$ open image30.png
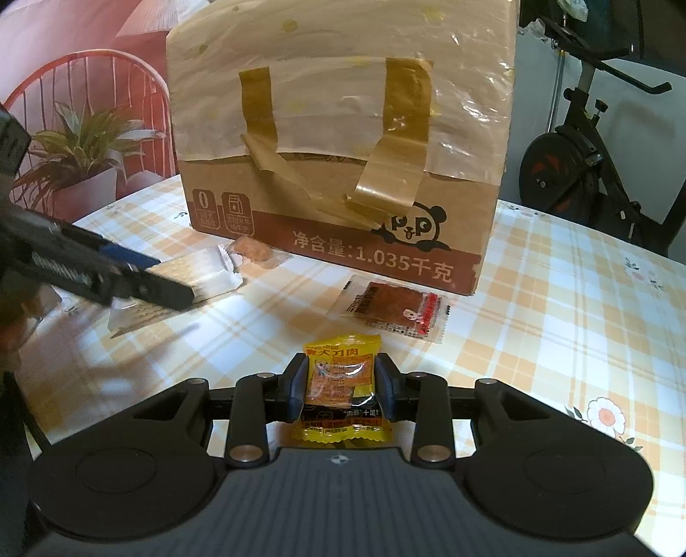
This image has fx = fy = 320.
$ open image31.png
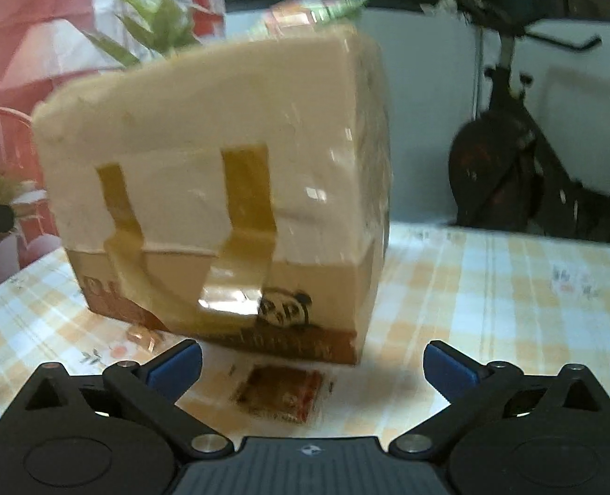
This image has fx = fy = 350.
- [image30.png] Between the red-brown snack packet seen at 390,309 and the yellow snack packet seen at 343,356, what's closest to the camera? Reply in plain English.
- Of the red-brown snack packet seen at 390,309 and the yellow snack packet seen at 343,356, the shallower in depth is the yellow snack packet.
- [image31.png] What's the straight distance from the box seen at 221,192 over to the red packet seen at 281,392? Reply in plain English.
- Taking depth into account, the box seen at 221,192 and the red packet seen at 281,392 are 134mm apart.
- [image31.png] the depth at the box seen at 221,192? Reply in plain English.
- The z-distance from the camera to the box seen at 221,192 is 195mm.
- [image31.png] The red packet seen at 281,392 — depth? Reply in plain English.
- The estimated depth of the red packet seen at 281,392 from the camera is 218mm.
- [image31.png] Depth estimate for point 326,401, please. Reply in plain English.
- Measured from the camera, point 326,401 is 210mm away.
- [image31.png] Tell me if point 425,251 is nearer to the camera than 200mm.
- No.
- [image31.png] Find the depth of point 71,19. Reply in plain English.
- Along the camera's viewing axis, point 71,19 is 448mm out.
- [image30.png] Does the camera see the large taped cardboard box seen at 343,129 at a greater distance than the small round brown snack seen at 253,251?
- No.
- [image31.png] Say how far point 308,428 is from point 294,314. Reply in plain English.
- The distance of point 308,428 from point 294,314 is about 74mm.
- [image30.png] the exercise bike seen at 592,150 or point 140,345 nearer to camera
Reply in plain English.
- Out of the exercise bike seen at 592,150 and point 140,345, closest to the camera is point 140,345.
